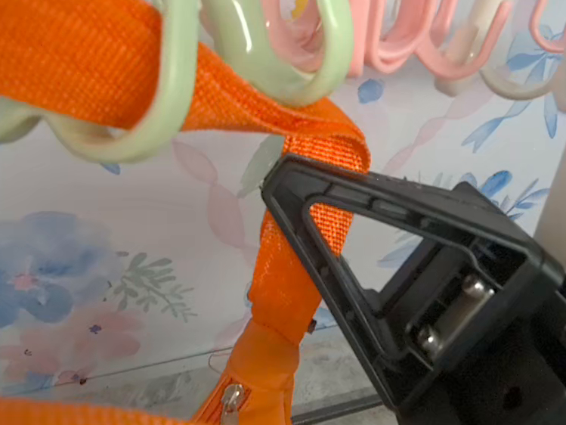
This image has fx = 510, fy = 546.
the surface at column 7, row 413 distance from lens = 2 inches
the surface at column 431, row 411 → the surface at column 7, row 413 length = 5 inches
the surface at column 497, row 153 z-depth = 25 inches
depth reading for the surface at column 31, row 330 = 21 inches
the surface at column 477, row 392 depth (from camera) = 6 inches
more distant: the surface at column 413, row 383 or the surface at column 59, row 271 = the surface at column 59, row 271
